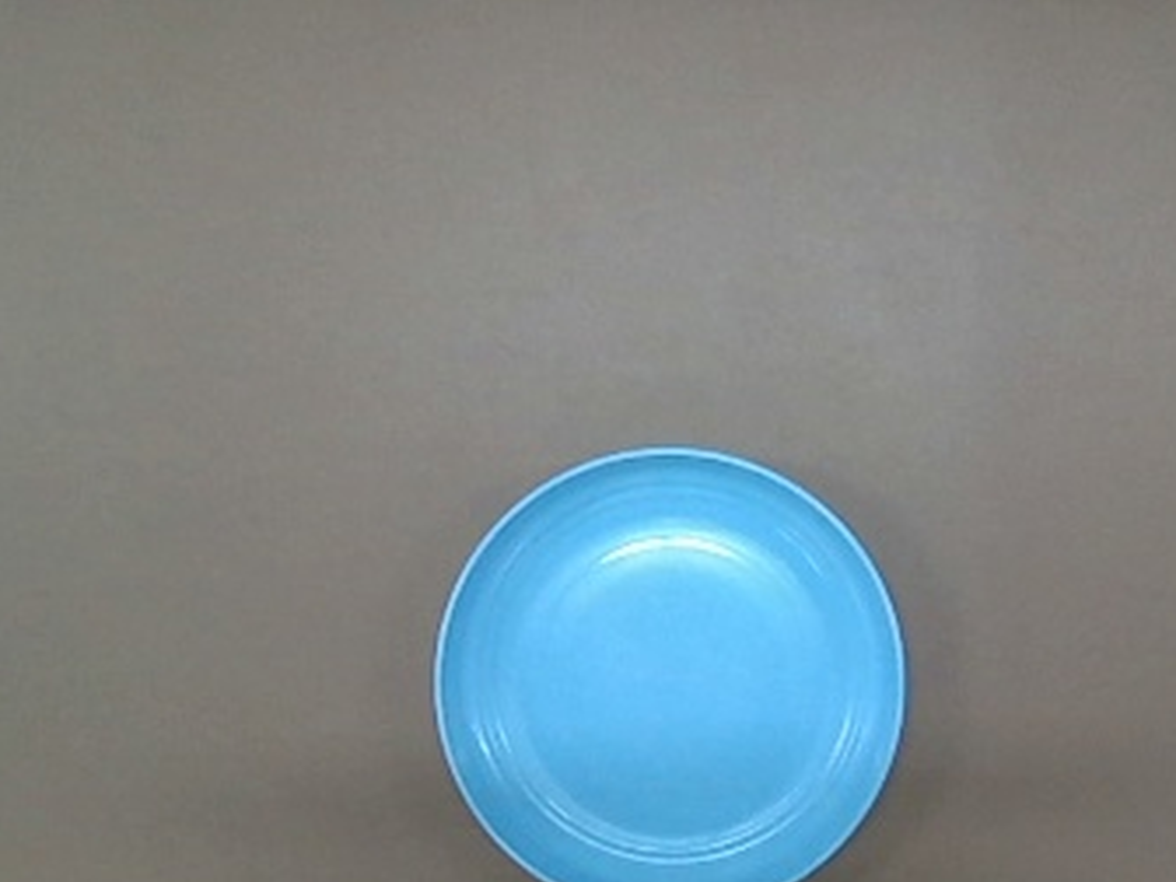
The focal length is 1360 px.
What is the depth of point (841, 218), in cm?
59.6
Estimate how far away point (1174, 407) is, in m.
0.593
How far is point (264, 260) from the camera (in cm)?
59.8
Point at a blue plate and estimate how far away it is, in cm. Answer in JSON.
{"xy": [666, 645], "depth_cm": 58.7}
